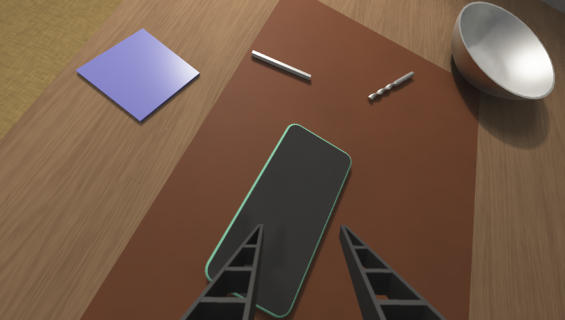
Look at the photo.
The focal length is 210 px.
How far is the phone at 286,215 from where the picture was taken?
A) 85mm
B) 187mm
C) 39mm
Answer: B
What's the z-distance of the bowl at 500,54 from the camera?
A) 482mm
B) 701mm
C) 332mm
Answer: C
Tell me the distance between the camera and the spot at 529,95.
A) 1369mm
B) 287mm
C) 483mm
D) 813mm
Answer: B
Need the farther of the spot at 524,198 and the tile at 139,74 from the camera.
A) the tile at 139,74
B) the spot at 524,198
Answer: B
Checking: how far is the spot at 155,137 from my camera right now?
A) 109mm
B) 190mm
Answer: B
Camera distance of the spot at 528,295?
A) 564mm
B) 229mm
C) 359mm
D) 146mm
Answer: B
How much extra depth does the spot at 160,21 have over the spot at 128,97?
A) 8mm
B) 34mm
C) 17mm
Answer: B
